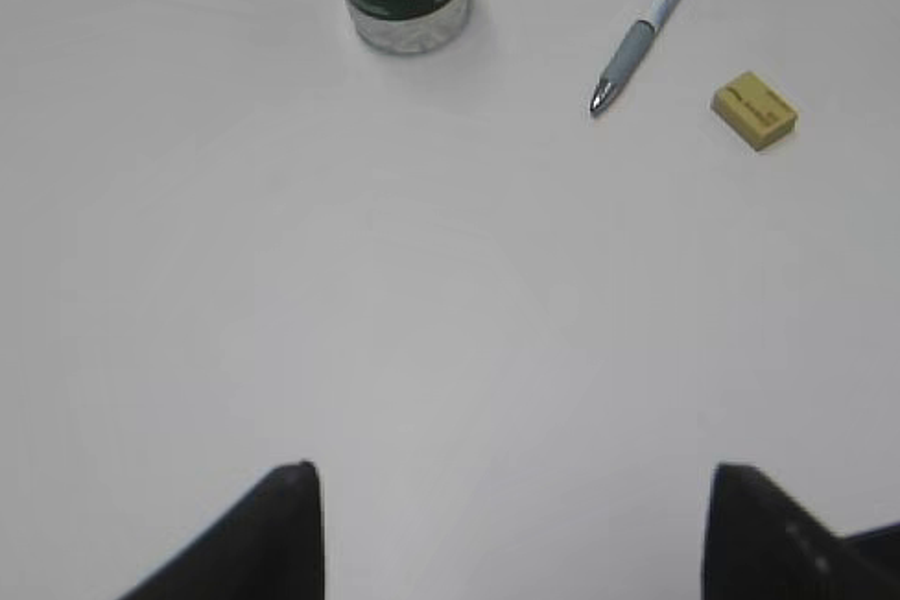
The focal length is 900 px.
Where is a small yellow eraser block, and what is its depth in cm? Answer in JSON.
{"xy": [746, 102], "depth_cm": 40.3}
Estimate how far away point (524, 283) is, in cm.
37.6
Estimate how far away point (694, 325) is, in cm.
36.3
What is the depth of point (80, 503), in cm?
34.0
